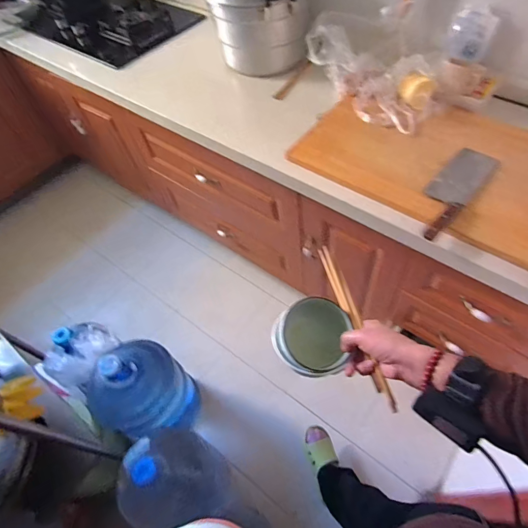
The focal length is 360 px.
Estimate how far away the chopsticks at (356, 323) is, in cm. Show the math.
Edge pixels: (322, 245), (393, 412)
Real span ≈ 26.2 cm
Apparent span = sqrt((393 - 322)^2 + (412 - 245)^2) = 181 px
Depth = focal length * real span / apparent span = 360 * 26.2 / 181 = 52.1 cm
